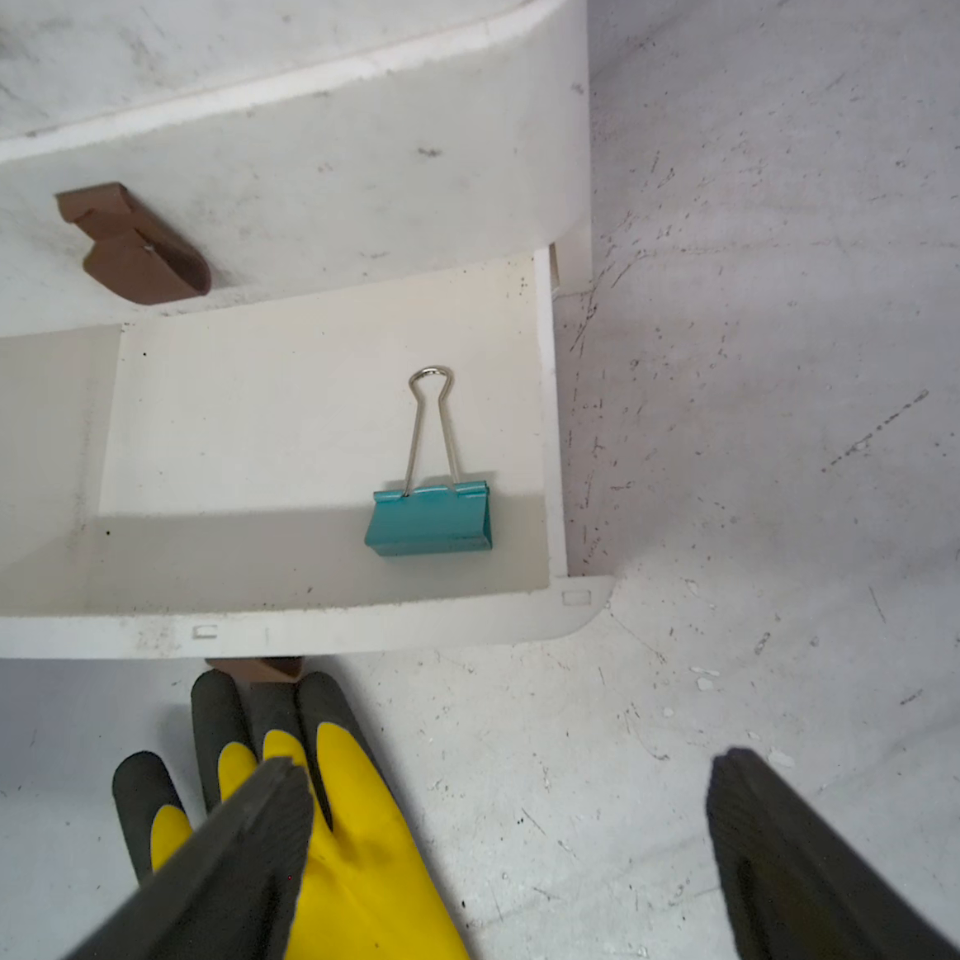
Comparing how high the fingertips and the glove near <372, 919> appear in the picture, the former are higher.
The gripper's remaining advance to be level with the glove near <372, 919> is 0.056 m.
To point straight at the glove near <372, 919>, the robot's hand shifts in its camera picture down.
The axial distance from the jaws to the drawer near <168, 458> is 0.190 m.
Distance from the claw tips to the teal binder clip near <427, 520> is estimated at 0.150 m.
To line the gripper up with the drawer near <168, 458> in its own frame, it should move 0.171 m left and 0.036 m down.
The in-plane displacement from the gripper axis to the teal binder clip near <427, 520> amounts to 0.034 m left and 0.039 m down.
